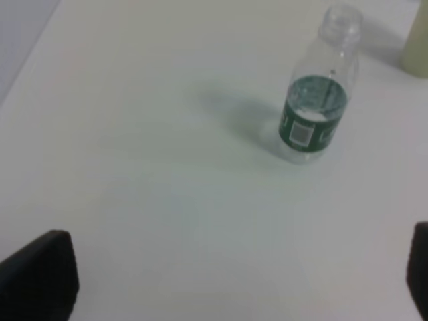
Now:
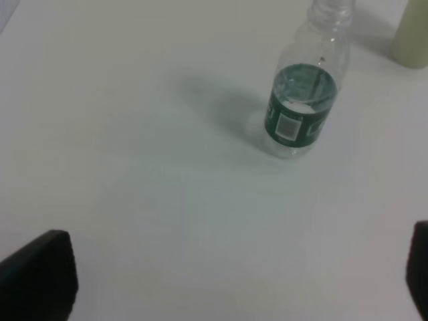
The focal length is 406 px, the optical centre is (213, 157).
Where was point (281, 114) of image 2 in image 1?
[295, 121]
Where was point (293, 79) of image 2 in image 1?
[305, 90]
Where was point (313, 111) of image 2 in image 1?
[325, 119]
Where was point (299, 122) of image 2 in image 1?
[311, 129]
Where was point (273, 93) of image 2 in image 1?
[287, 103]
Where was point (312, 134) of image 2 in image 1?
[324, 140]
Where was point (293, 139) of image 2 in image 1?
[306, 145]
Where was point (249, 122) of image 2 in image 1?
[264, 129]
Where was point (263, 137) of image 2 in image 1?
[277, 143]
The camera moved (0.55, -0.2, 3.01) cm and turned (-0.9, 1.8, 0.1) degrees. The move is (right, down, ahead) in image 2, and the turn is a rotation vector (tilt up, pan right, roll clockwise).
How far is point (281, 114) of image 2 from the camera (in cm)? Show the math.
Same point in image 1: (295, 121)
Lens distortion: small
Without the rotation = (295, 121) rotated by (0.9, -1.8, -0.1) degrees = (282, 115)
Parallax in x = 282 - 281 = 1 px, too small to triangulate
Depth ≈ 36.4 cm
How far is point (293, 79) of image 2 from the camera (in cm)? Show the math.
Same point in image 1: (305, 90)
Lens distortion: small
Without the rotation = (305, 90) rotated by (0.9, -1.8, -0.1) degrees = (292, 84)
Parallax in y = 84 - 79 = 5 px, too small to triangulate
Depth ≈ 33.9 cm
